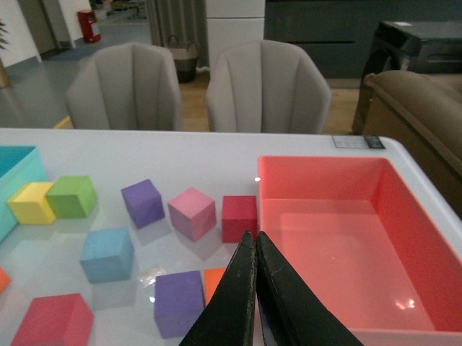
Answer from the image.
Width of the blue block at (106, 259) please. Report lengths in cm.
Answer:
Looks like 8.2 centimetres.
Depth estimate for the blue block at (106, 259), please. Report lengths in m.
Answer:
The camera is 0.414 metres from the blue block at (106, 259).
